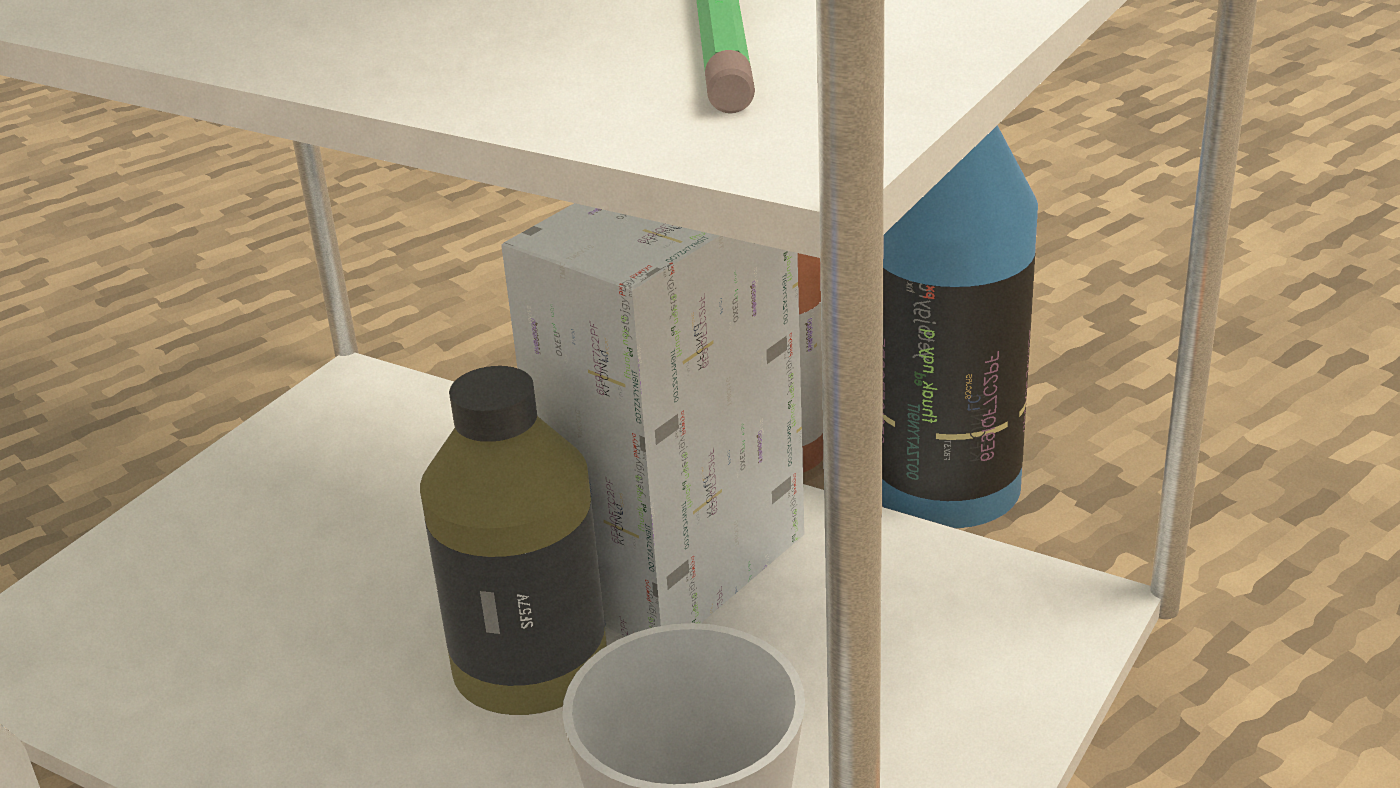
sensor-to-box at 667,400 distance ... 61.2cm
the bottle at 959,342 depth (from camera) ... 69.0cm
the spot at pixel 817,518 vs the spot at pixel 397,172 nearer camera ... the spot at pixel 817,518
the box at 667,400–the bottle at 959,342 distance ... 14.3cm
